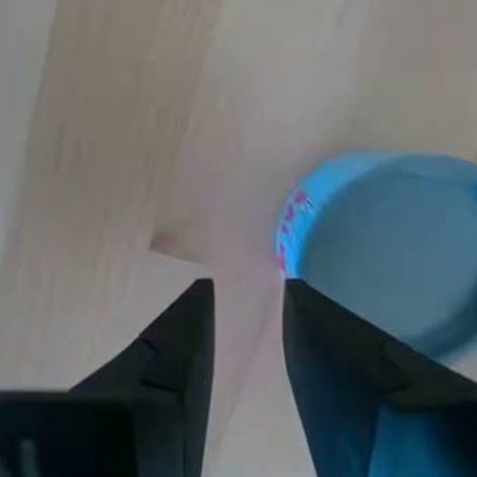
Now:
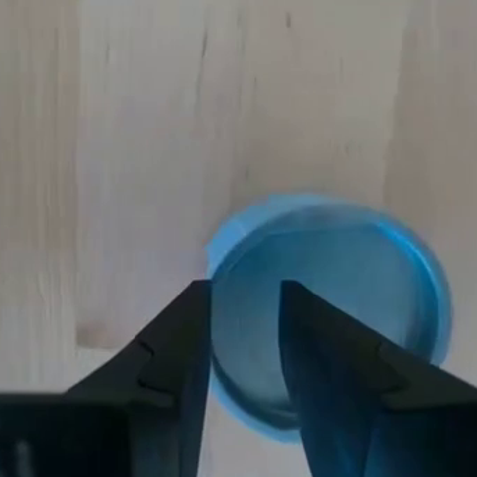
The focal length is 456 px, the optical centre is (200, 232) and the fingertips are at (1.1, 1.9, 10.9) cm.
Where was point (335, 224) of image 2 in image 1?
[422, 180]
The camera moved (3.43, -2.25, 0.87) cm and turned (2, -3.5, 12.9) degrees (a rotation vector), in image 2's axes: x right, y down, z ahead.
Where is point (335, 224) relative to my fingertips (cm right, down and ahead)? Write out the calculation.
In image 1: (422, 180)
Lens distortion: small
Without the rotation = (422, 180) rotated by (-2, 3.5, -12.9) degrees = (440, 142)
Disparity in x = 440 - 335 = 105 px
Pixels from centre = 440 - 200 = 240 px
Depth = (focal length · move right - pixels from centre · move ahead) / disparity = (456 · 3.43 - 240 · 0.87) / 105 = (1564.08 - 208.8) / 105 = 1355.28 / 105 = 12.9 cm
Right of the camera = (x - centre x) · depth / focal length = (335 - 200) · 12.9 / 456 = 3.8 cm
Down from the camera = (y - centre y) · depth / focal length = (224 - 232) · 12.9 / 456 = -0.2 cm
Offset = (right, down, depth) - fingertips = (3.8, -0.2, 12.9) - (1.1, 1.9, 10.9) = (2.7, -2.1, 2.0) cm
Would closing now pinch that exact spot? no
